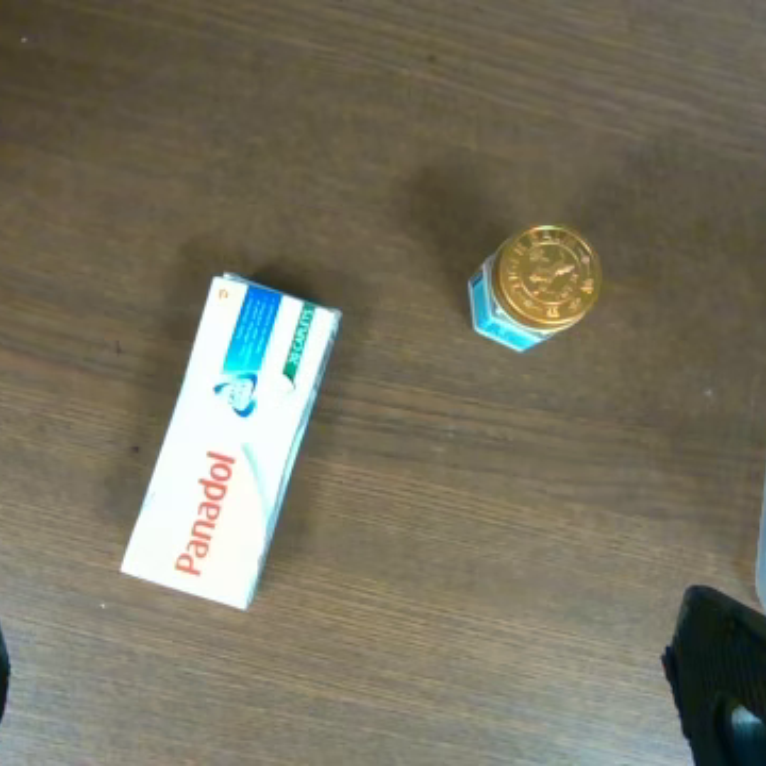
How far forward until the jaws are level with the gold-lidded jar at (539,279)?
0.176m.
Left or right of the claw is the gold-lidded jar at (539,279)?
Right.
